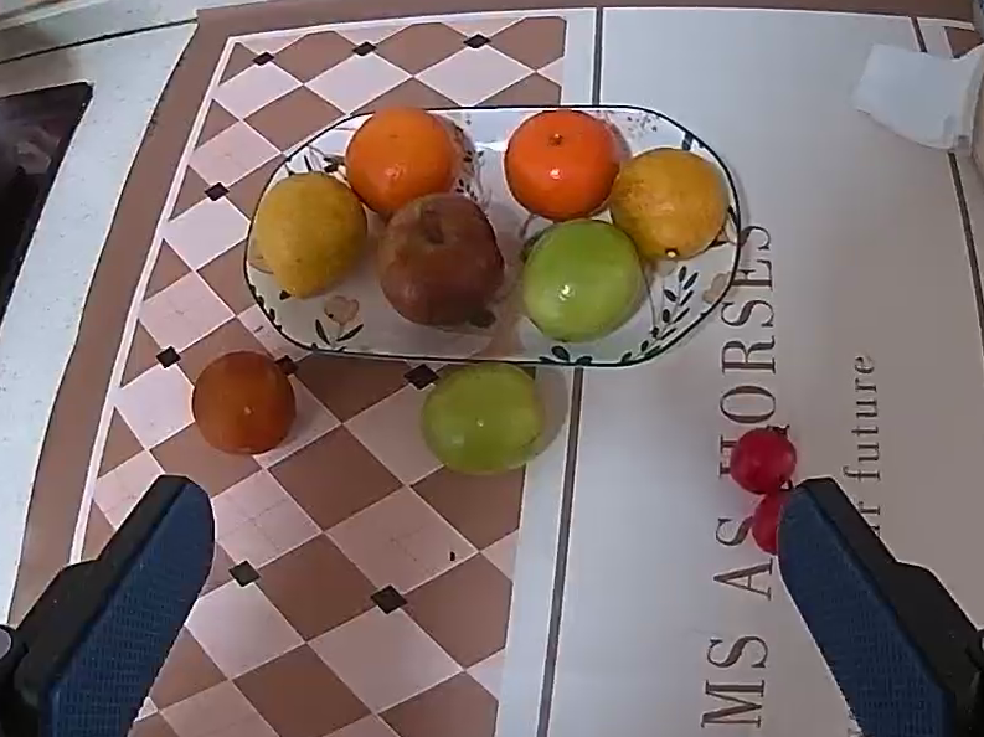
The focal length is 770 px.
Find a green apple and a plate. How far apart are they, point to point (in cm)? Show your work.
Green apple: at (583, 268), depth ≈ 35.5 cm
Plate: at (349, 319), depth ≈ 41.9 cm
Difference in the image plane ≈ 12.5 cm
Depth difference = 41.9 - 35.5 = 6.4 cm
Total distance = √(difference in the image plane² + depth difference²) = √(12.5² + 6.4²) = 14.0 cm
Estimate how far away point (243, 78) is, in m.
0.542
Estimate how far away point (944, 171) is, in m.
0.402
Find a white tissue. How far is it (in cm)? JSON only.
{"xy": [915, 94], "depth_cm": 41.7}
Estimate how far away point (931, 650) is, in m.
0.069
